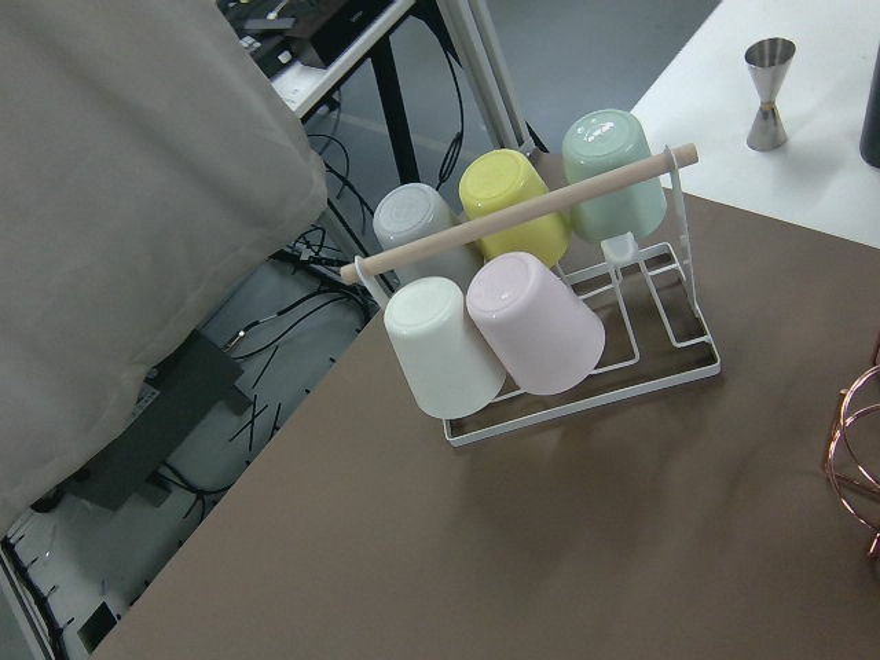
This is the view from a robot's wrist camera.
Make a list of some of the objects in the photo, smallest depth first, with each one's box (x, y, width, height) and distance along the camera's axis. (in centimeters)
pink cup: [466, 252, 139, 143], 41.7 cm
copper wire rack: [822, 336, 58, 225], 42.1 cm
green cup: [562, 110, 105, 133], 43.7 cm
white cup: [384, 276, 122, 143], 44.5 cm
yellow cup: [459, 148, 112, 119], 44.9 cm
white cup rack: [443, 147, 277, 300], 56.5 cm
metal jigger: [745, 37, 51, 114], 67.2 cm

